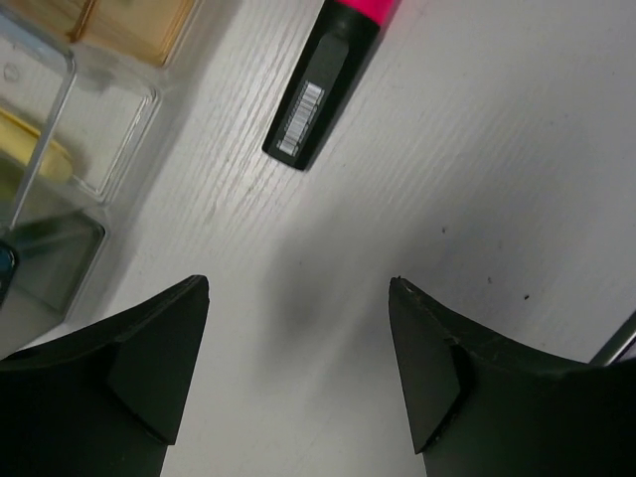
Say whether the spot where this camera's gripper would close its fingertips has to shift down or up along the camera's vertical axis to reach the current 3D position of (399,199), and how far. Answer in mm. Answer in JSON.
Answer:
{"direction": "up", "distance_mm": 38}

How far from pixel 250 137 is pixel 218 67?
37mm

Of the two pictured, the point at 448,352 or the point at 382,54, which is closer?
the point at 448,352

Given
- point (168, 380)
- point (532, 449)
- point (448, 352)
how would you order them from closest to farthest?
1. point (532, 449)
2. point (448, 352)
3. point (168, 380)

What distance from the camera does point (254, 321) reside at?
218mm

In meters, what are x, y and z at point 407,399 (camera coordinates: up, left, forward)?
(-0.049, -0.030, 0.120)

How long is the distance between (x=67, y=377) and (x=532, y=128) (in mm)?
197

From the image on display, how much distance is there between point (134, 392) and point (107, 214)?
0.154 meters

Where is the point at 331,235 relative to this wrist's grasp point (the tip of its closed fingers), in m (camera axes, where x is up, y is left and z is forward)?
(0.020, -0.016, 0.052)

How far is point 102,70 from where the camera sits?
7.84 inches

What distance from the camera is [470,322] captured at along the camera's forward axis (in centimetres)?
9.8

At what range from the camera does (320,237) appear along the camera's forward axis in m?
0.203

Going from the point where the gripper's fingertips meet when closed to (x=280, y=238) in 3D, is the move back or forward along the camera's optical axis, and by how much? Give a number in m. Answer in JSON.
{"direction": "forward", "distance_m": 0.057}

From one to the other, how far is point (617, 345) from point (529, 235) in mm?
74

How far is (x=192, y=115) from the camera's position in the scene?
198 millimetres

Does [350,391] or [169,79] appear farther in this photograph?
[350,391]

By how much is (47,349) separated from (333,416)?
17.9cm

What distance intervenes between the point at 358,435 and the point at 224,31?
9.01 inches

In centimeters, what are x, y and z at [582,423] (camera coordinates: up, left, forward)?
(-2.2, -3.4, 4.8)

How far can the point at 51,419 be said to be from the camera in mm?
62

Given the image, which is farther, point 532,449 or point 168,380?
point 168,380

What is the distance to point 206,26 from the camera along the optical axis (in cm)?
18.8

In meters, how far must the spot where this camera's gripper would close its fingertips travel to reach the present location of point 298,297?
0.064

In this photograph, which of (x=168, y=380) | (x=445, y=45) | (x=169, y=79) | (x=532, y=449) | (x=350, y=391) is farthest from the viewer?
(x=350, y=391)

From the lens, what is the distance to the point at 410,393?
117 mm

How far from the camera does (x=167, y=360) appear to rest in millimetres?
110

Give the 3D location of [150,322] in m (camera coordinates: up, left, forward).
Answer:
(-0.020, 0.041, 0.099)
